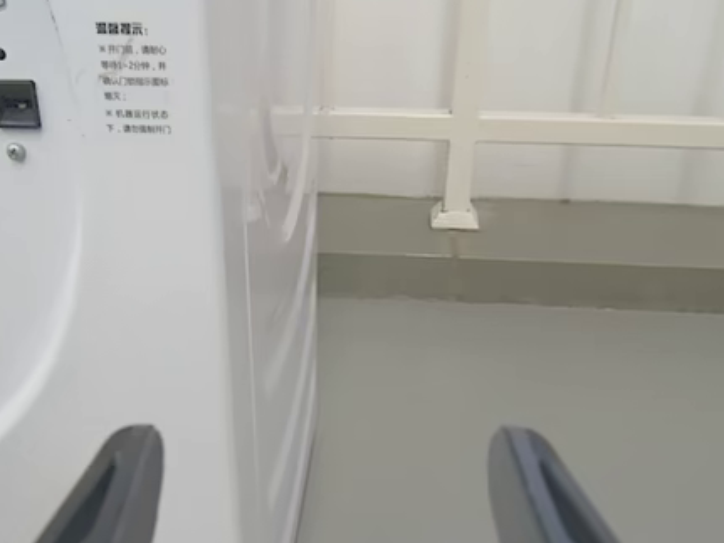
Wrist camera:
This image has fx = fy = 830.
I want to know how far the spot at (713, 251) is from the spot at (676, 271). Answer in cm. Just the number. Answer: 8.3
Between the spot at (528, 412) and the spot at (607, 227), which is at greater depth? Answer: spot at (607, 227)
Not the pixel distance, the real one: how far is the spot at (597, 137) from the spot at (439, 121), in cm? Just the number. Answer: 21.1
